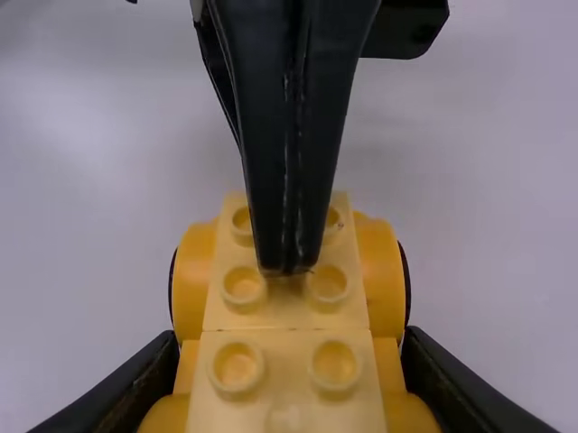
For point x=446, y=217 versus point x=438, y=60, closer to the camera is point x=446, y=217.
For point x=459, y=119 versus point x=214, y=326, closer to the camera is point x=214, y=326.
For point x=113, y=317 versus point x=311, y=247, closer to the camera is point x=311, y=247.
